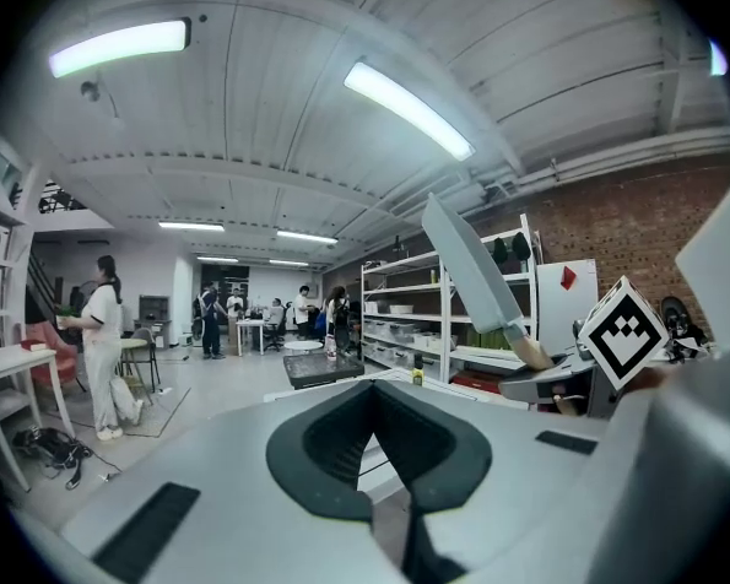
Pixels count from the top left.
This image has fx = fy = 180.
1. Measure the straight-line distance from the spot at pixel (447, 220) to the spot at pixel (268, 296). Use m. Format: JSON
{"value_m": 6.03}
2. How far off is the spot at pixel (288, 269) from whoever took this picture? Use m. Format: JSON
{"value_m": 5.74}
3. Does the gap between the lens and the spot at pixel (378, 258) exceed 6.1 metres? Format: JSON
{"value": false}
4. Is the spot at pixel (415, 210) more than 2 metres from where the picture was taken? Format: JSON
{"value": true}
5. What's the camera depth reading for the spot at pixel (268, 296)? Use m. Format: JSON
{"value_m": 5.38}
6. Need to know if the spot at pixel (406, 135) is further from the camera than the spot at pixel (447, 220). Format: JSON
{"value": true}
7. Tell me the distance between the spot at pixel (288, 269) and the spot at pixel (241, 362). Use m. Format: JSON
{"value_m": 3.29}
